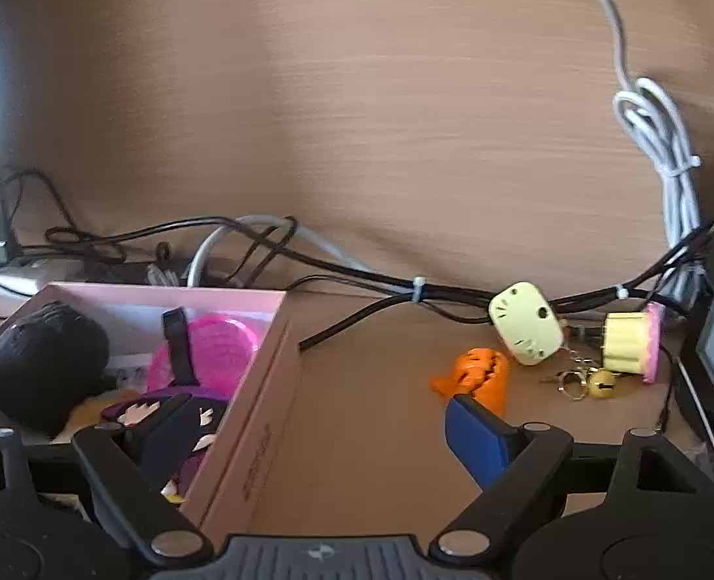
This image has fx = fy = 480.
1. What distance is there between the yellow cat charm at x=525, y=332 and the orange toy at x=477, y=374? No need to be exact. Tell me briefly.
Just about 6 centimetres.
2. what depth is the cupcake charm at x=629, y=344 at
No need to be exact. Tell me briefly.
Somewhere near 29 centimetres.
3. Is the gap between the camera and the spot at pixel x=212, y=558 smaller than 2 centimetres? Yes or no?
No.
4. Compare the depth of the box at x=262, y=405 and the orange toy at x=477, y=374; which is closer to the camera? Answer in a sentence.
The box is the nearer one.
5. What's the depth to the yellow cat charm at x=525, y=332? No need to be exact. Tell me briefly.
Approximately 32 centimetres.
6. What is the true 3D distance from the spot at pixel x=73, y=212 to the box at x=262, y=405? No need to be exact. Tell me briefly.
Around 35 centimetres, point to point.
